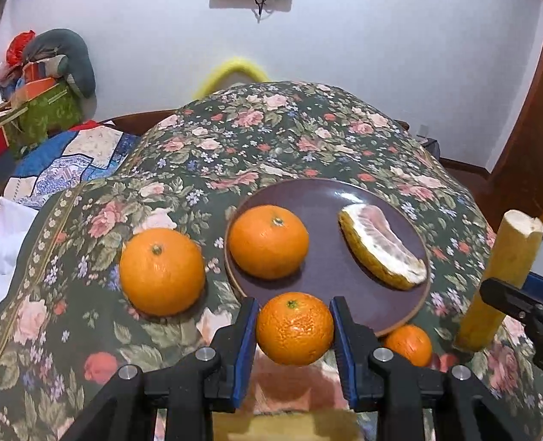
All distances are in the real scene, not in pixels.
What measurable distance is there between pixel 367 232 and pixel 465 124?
197.8 centimetres

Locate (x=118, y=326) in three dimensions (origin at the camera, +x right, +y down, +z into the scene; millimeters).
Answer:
(-116, 75, 160)

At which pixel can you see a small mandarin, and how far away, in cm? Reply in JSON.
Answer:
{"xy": [295, 328], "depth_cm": 8.8}

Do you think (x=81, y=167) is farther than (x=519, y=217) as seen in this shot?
Yes

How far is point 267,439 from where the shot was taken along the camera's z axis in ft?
0.32

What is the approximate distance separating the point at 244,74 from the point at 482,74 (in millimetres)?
1602

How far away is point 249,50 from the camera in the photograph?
117.9cm

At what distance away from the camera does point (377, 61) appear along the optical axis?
1226 mm

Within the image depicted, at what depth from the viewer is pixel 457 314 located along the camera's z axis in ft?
0.62

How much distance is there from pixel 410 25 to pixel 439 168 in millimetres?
1213

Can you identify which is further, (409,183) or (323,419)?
(409,183)

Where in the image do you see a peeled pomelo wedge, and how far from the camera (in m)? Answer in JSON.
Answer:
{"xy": [383, 247], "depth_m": 0.216}

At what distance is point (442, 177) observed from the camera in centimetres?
45.1

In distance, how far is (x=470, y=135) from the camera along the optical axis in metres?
1.55

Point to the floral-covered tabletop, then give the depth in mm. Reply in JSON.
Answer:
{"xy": [252, 133], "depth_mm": 500}

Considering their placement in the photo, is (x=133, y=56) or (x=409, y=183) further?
(x=133, y=56)

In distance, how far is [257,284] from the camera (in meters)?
0.20

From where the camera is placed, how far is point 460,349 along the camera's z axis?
161mm

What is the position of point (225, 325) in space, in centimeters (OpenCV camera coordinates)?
(-3.5, 7.6, 18.2)

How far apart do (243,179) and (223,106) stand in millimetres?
332
